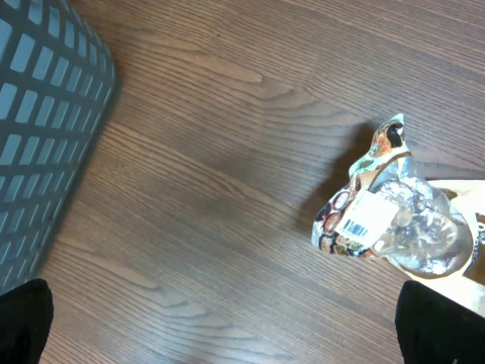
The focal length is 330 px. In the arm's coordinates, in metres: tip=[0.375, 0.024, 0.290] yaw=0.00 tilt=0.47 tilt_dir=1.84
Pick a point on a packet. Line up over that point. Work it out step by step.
Packet: at (456, 236)
Going straight down, the gripper lands at: (253, 210)
Gap right in the picture ≈ 0.212 m
Gap up in the picture ≈ -0.020 m
Picture right, in the arm's axes = (cos(yaw), sin(yaw)) = (cos(0.00), sin(0.00)) = (1.000, 0.000)
Picture up, in the arm's axes = (-sin(yaw), cos(yaw)) = (0.000, 1.000)
Move = gap right · picture right + gap up · picture up = 0.212 · (1.000, 0.000) + (-0.020) · (0.000, 1.000) = (0.212, -0.020) m
New position = tip + move = (0.375, 0.024) + (0.212, -0.020) = (0.587, 0.004) m
Length of the move = √(0.212² + (-0.020)²) = 0.213 m
Lined up before the move (within 0.02 m)? 0.213 ≥ 0.02, so no
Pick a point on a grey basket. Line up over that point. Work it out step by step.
Grey basket: at (9, 82)
Going straight down, the gripper lands at: (253, 210)
Gap right in the picture ≈ -0.171 m
Gap up in the picture ≈ 0.104 m
Picture right, in the arm's axes = (cos(yaw), sin(yaw)) = (cos(0.00), sin(0.00)) = (1.000, 0.000)
Picture up, in the arm's axes = (-sin(yaw), cos(yaw)) = (0.000, 1.000)
Move = gap right · picture right + gap up · picture up = -0.171 · (1.000, 0.000) + 0.104 · (0.000, 1.000) = (-0.171, 0.104) m
New position = tip + move = (0.375, 0.024) + (-0.171, 0.104) = (0.204, 0.128) m
Length of the move = √((-0.171)² + 0.104²) = 0.200 m
Lined up before the move (within 0.02 m)? 0.200 ≥ 0.02, so no
